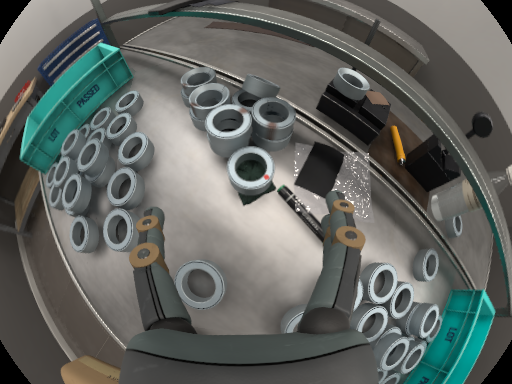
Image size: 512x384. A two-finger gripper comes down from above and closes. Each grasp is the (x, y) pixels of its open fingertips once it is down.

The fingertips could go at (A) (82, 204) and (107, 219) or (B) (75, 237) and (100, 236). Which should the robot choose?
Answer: B

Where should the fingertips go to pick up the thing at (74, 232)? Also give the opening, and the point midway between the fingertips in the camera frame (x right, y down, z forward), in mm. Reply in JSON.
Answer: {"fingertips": [[80, 255], [101, 229]], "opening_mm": 85, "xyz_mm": [-306, 94, 217]}

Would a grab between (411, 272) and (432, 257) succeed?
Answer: Yes

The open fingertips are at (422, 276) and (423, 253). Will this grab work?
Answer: No

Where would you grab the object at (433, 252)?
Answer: [[420, 286], [424, 244]]

